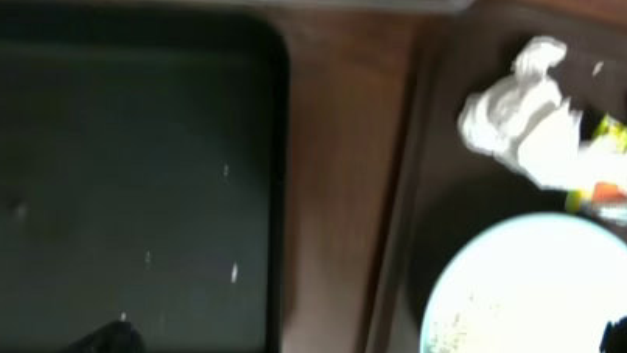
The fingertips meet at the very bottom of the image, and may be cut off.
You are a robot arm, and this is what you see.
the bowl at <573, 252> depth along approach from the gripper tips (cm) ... 13.3
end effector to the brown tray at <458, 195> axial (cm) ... 17.2
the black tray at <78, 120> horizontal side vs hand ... left
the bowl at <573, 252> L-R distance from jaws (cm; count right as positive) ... 10.0
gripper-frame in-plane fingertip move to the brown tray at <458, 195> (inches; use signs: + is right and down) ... [1.9, 2.5]
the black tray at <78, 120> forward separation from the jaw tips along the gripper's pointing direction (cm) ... 17.3
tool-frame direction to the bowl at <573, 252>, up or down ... down
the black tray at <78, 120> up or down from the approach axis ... down
